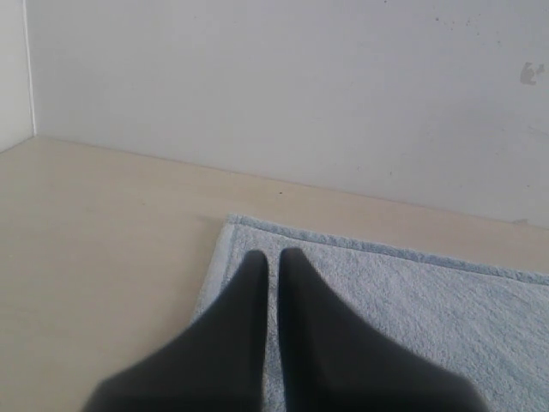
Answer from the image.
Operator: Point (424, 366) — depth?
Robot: 0.060 m, roughly.
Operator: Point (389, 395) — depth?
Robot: 0.051 m, roughly.
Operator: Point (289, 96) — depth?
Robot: 0.635 m, roughly.
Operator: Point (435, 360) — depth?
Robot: 0.387 m, roughly.
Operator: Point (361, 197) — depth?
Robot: 0.689 m, roughly.
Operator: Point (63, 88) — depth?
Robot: 0.673 m, roughly.
